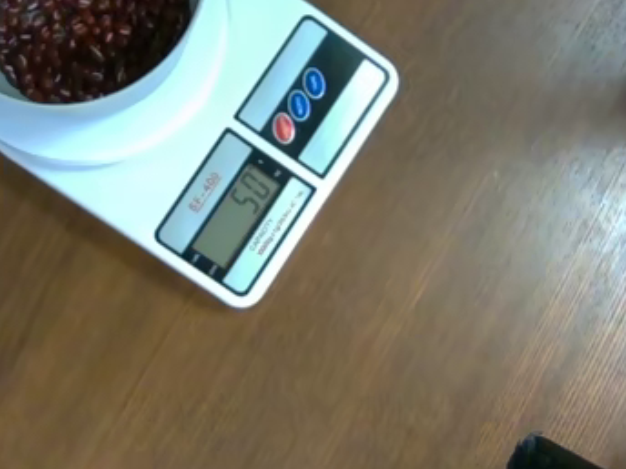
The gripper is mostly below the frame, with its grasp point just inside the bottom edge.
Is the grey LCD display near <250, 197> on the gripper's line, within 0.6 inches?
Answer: no
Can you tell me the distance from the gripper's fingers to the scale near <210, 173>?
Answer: 9 inches
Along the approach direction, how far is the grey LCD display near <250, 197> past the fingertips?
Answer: 8 inches
